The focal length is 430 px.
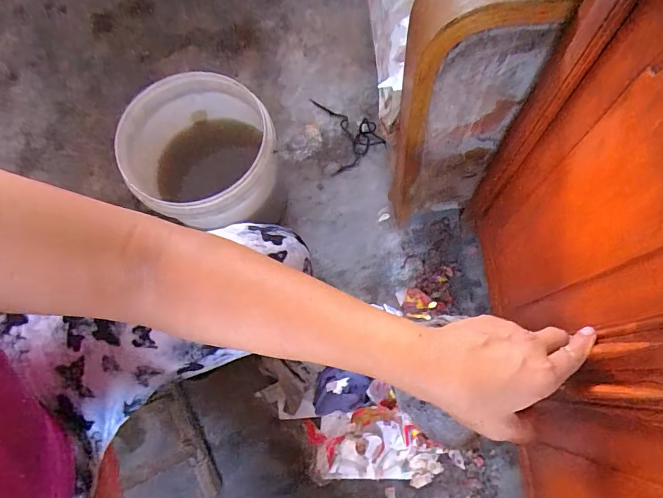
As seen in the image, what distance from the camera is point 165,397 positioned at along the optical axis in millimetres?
820

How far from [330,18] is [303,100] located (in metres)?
0.237

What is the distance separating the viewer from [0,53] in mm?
1081

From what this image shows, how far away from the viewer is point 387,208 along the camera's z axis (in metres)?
0.917

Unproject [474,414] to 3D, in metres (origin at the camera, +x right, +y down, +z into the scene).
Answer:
(0.104, 0.120, 0.301)

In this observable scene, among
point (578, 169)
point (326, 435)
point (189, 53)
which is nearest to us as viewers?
point (578, 169)

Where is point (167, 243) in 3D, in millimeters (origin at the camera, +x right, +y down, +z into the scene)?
(-121, -4, 332)

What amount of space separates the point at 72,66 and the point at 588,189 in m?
1.207

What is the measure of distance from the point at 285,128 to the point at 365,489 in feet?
2.506

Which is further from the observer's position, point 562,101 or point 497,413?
point 562,101

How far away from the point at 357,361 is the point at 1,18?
131.9cm

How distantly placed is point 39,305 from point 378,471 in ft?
2.118

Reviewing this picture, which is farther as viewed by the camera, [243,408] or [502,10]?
[243,408]

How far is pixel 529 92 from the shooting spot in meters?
0.495

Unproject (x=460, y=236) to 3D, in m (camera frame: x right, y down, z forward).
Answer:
(0.271, -0.025, 0.864)

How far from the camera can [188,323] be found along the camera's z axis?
332mm

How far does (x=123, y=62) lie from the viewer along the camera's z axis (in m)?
1.084

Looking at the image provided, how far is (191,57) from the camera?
1.190 meters

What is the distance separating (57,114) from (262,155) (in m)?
0.678

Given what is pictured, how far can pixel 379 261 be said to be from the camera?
877 millimetres

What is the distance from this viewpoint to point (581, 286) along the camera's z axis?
382mm

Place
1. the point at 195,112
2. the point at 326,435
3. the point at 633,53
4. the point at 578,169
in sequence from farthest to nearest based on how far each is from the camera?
the point at 195,112
the point at 326,435
the point at 578,169
the point at 633,53

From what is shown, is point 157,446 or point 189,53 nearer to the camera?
point 157,446
